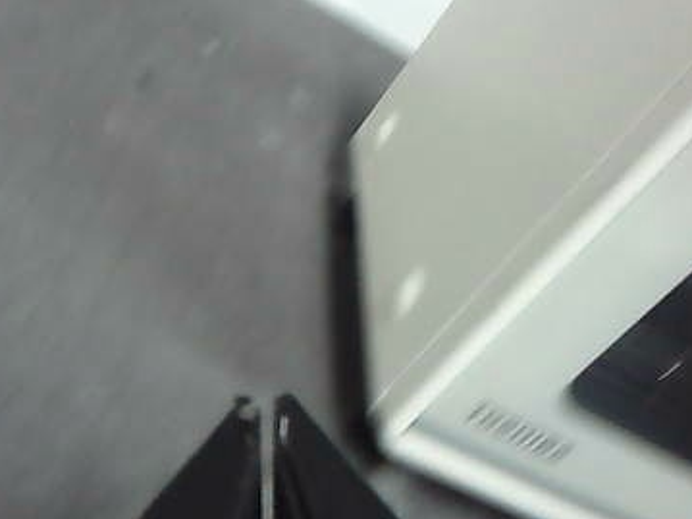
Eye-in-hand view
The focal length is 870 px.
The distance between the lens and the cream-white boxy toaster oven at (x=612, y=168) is 24.6 cm.
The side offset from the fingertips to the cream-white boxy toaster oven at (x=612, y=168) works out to 9.5 cm right.
